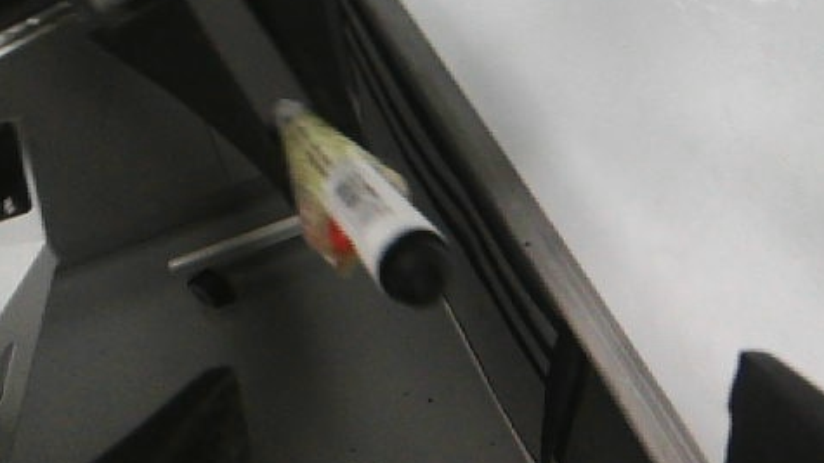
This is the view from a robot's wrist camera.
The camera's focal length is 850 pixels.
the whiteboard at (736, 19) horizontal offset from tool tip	Right: 10 cm.
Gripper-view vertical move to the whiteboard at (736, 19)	Up.
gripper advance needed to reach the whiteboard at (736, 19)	24 cm.
